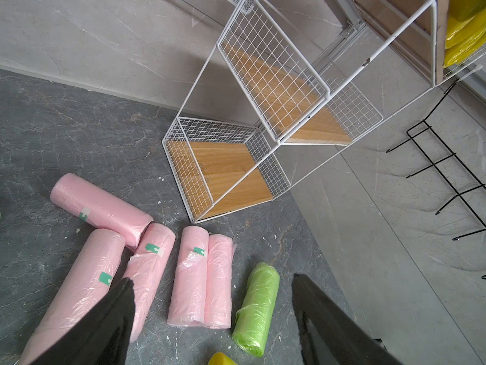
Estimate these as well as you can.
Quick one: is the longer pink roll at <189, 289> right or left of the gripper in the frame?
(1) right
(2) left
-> 2
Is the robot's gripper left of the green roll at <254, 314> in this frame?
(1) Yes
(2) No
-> 1
